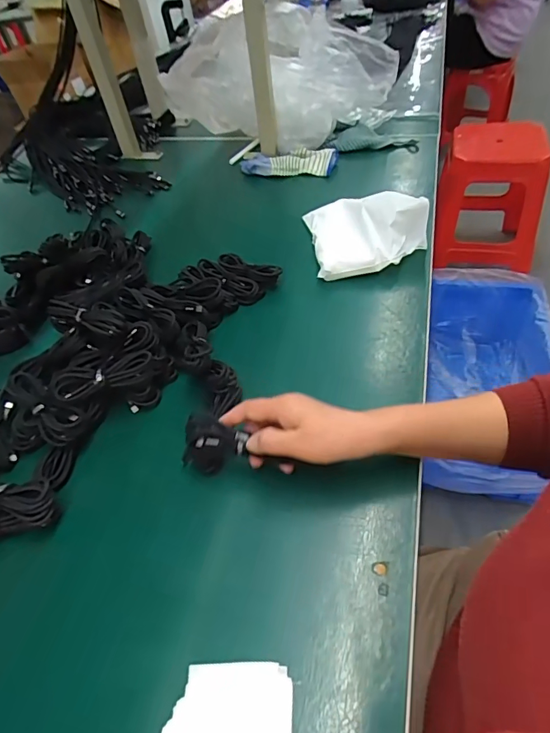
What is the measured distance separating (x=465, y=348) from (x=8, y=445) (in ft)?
4.616

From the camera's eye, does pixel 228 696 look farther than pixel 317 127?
No

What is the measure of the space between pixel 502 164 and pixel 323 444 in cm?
152.9

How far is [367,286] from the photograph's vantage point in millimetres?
648

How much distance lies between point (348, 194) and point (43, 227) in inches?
23.83

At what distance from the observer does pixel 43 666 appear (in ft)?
1.320

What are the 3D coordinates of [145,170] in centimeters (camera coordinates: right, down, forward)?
(-27.7, -41.8, 93.2)

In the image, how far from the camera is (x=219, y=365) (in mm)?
506

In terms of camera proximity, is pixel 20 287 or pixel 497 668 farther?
pixel 20 287

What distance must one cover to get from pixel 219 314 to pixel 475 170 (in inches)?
53.79

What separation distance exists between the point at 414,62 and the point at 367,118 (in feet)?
1.046

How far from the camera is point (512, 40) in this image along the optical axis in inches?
69.58

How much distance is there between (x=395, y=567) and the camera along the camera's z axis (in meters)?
0.375

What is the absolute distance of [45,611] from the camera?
42.7 centimetres

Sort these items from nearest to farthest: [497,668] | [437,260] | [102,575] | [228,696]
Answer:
[497,668], [228,696], [102,575], [437,260]

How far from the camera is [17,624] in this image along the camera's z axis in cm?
41.6

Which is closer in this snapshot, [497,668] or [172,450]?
[497,668]

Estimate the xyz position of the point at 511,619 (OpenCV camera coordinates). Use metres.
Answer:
(0.120, 0.128, 0.224)

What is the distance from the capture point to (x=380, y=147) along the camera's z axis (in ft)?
3.027

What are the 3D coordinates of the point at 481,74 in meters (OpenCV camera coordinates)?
(0.944, -1.334, 1.971)

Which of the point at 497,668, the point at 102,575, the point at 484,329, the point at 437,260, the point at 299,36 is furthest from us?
the point at 437,260

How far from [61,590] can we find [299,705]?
0.835ft

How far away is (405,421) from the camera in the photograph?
1.275 feet
